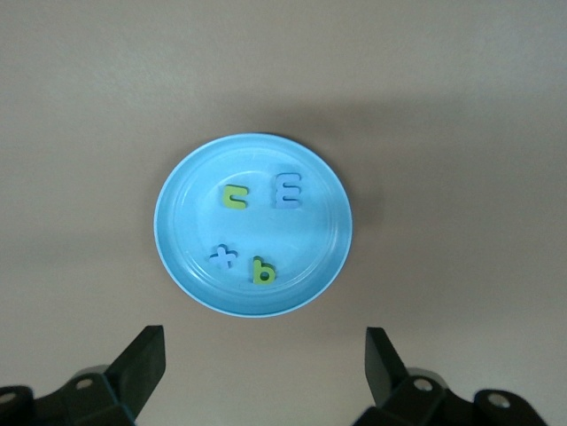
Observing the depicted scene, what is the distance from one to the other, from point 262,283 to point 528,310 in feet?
1.109

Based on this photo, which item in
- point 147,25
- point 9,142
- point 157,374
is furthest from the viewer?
point 9,142

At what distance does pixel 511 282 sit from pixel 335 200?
25.3 cm

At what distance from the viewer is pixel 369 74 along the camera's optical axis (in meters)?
0.328

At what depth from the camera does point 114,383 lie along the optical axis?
0.370 ft

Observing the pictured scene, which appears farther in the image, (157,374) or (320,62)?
(320,62)

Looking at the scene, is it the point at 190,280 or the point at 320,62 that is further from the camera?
the point at 190,280

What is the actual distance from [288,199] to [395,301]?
0.608 feet

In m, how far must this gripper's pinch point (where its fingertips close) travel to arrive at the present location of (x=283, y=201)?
0.207

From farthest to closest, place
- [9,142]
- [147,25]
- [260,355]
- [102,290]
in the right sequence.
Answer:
[260,355] → [102,290] → [9,142] → [147,25]

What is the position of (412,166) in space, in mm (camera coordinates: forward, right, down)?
(360, 132, -53)

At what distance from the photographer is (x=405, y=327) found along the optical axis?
42.8 cm

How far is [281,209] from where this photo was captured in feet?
1.193

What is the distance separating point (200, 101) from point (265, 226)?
0.141 meters

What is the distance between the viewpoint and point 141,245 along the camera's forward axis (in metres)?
0.372

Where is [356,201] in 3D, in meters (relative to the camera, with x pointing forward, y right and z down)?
(0.369, 0.075, -0.017)

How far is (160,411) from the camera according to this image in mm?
451

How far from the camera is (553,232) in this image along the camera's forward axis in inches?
15.54

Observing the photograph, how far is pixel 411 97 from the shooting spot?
0.337 meters

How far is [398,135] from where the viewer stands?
349 millimetres

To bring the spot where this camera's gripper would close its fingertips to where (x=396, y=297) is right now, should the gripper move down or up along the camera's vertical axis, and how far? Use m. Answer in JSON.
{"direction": "down", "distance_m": 0.035}

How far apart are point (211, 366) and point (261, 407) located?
3.78 inches

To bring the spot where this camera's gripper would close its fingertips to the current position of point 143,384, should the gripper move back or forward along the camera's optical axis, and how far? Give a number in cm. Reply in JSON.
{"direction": "back", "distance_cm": 3.4}

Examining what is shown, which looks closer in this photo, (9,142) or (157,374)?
(157,374)

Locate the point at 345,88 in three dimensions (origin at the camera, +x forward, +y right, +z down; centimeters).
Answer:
(33.1, 5.8, -12.4)

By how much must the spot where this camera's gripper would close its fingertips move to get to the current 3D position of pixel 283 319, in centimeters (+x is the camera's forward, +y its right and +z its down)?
(24.9, 0.7, 6.2)

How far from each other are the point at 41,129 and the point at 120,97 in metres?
0.085
